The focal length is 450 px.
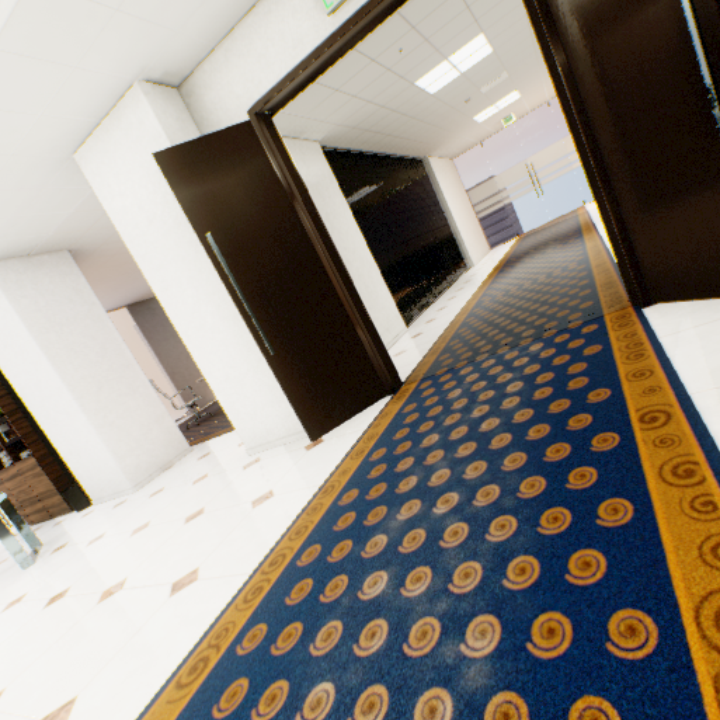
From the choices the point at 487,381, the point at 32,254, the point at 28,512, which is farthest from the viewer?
the point at 28,512

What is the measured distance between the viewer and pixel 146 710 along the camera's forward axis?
4.92ft

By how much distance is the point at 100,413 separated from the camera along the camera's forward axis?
5.34m

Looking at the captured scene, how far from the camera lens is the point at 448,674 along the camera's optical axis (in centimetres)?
110

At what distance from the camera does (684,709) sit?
81 cm

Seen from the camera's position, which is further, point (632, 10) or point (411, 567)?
point (632, 10)

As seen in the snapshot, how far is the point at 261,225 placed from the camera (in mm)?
3591

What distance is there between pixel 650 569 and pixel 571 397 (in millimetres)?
1205

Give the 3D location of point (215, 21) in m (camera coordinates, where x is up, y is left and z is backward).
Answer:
(2.32, 1.00, -3.27)

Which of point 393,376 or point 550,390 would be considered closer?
point 550,390

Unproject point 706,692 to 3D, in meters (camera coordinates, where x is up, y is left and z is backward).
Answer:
(-0.63, -0.66, -0.82)

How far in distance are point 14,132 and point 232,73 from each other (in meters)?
1.60

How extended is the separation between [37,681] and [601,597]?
259cm

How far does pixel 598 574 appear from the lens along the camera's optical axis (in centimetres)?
118

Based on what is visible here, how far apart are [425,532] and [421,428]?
1.11 meters

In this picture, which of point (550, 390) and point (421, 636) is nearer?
point (421, 636)

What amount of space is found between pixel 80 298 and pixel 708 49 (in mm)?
6197

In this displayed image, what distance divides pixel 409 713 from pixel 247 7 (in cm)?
410

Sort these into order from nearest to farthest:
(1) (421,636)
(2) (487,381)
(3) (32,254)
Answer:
(1) (421,636) → (2) (487,381) → (3) (32,254)

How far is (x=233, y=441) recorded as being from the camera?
5.38 m

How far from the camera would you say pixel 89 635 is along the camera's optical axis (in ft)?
7.53

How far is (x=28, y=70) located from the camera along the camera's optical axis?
2839 mm

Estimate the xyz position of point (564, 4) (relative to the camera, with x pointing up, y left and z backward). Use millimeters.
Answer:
(1920, -1118, -2588)
